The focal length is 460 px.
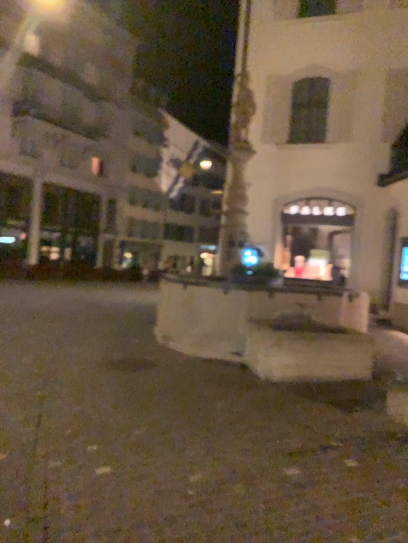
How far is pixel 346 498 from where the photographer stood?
3.00 meters

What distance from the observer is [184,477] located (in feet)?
10.4

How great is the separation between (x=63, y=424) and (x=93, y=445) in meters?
0.51

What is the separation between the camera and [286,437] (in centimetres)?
393

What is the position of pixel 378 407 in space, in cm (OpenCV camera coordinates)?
(181, 147, 477)

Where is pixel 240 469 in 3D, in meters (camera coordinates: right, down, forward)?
(0.27, 1.47, 3.32)

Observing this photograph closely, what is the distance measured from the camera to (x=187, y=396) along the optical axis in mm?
4840

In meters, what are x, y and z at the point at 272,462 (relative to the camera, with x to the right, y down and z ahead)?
(0.52, 1.48, 3.44)

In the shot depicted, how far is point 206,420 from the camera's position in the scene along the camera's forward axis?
424 centimetres

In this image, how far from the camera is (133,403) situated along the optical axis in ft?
15.0

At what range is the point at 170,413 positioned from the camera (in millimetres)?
4359

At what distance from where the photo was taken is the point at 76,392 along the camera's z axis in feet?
15.5

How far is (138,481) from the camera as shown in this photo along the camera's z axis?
309 centimetres

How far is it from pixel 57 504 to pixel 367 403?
337 cm
